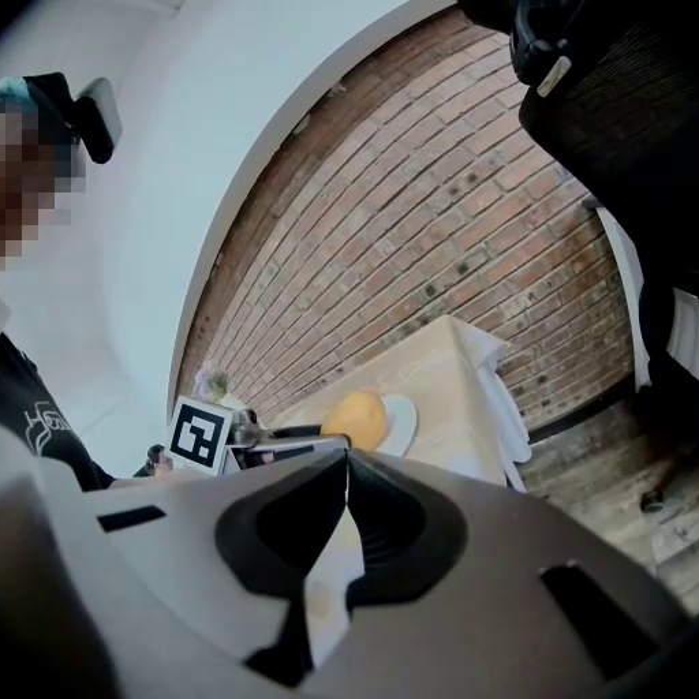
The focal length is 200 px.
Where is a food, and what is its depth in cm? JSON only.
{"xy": [361, 415], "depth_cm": 22.1}
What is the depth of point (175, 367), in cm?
129.3
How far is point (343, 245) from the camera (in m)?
0.602
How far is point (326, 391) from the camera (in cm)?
65.4
